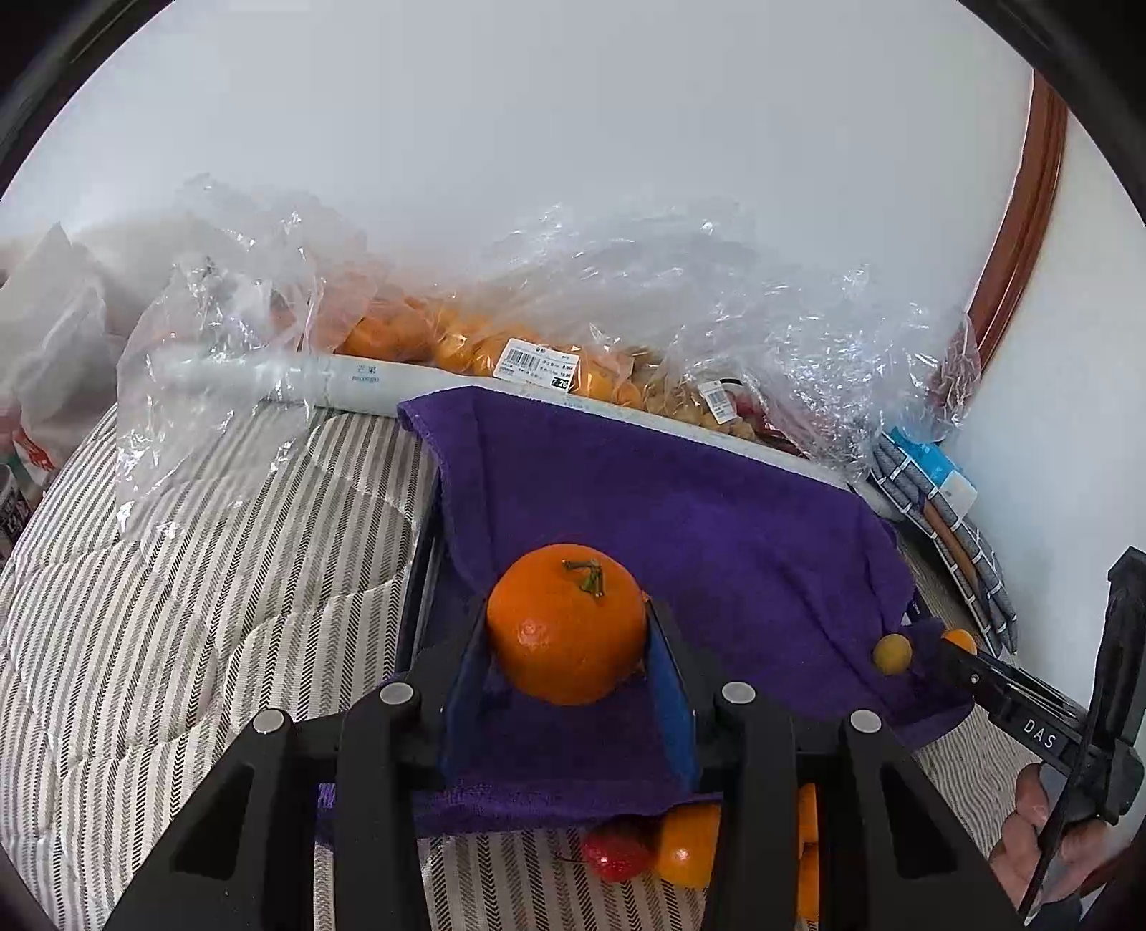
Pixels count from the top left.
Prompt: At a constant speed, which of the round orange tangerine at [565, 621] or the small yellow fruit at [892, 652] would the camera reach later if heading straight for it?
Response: the small yellow fruit

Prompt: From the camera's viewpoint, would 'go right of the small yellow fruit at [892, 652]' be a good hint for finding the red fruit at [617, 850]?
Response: no

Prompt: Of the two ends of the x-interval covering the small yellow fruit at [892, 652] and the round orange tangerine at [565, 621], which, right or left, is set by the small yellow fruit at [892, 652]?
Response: right

